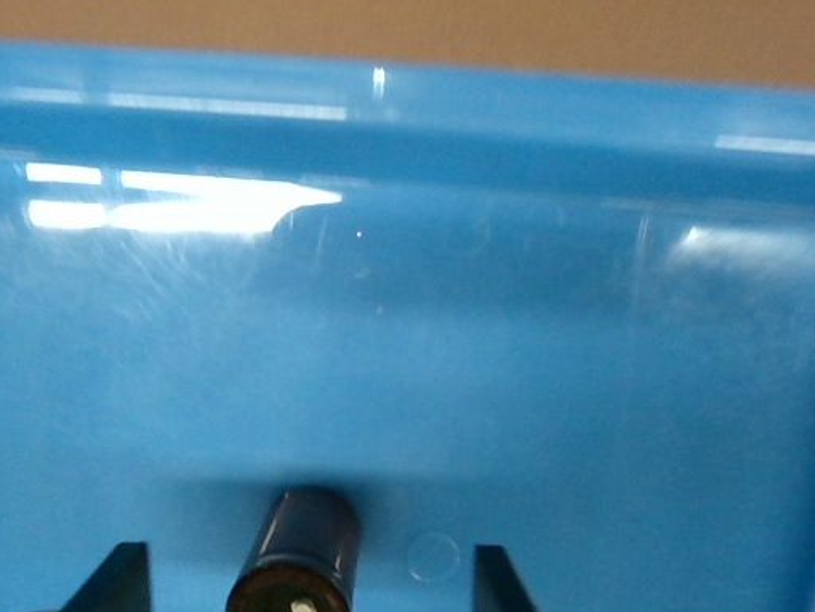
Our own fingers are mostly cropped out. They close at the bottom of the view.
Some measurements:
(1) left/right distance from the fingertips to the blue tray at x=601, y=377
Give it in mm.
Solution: right 80 mm
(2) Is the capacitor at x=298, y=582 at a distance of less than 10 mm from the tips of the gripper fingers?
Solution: no
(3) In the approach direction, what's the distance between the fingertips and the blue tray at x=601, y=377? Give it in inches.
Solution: around 0.5 in
